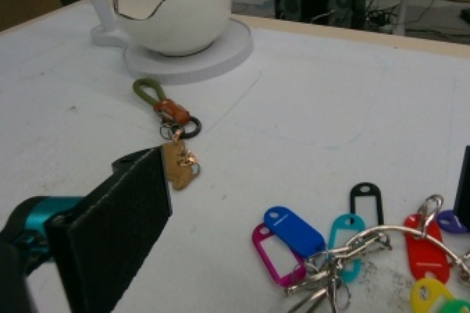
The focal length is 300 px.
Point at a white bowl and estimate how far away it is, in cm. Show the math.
Location: (171, 10)
Endpoints: (117, 17), (228, 17)
Span in pixels = 228 - 117 = 111 px
Real span ~ 11.9 cm
Depth = focal length * real span / span in pixels = 300 * 11.9 / 111 = 32.2 cm
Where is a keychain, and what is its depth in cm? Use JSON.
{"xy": [182, 166], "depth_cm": 24.6}
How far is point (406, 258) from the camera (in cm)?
18.6
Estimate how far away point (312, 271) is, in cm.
17.5
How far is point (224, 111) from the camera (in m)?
0.30
